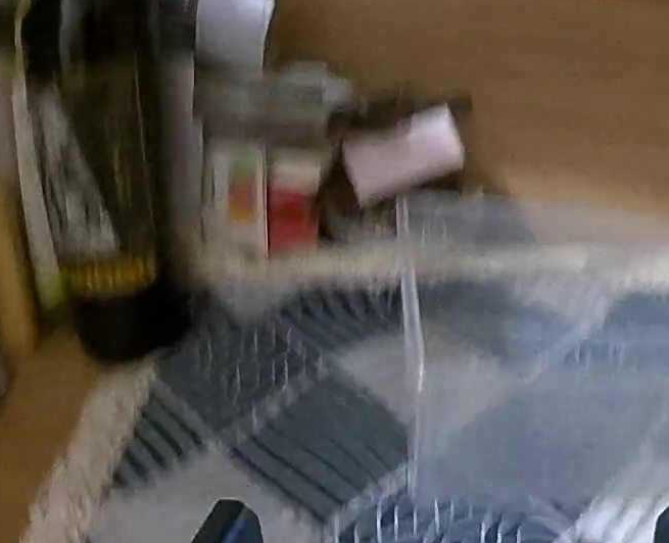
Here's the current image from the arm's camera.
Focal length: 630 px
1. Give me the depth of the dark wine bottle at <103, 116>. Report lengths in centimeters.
27.3
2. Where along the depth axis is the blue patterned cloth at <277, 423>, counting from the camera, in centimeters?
29.0
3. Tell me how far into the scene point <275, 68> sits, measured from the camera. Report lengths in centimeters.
40.1
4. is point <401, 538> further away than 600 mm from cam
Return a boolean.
False
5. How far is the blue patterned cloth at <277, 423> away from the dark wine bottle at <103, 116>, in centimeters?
16.6
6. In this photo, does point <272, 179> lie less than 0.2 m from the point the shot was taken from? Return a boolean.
False
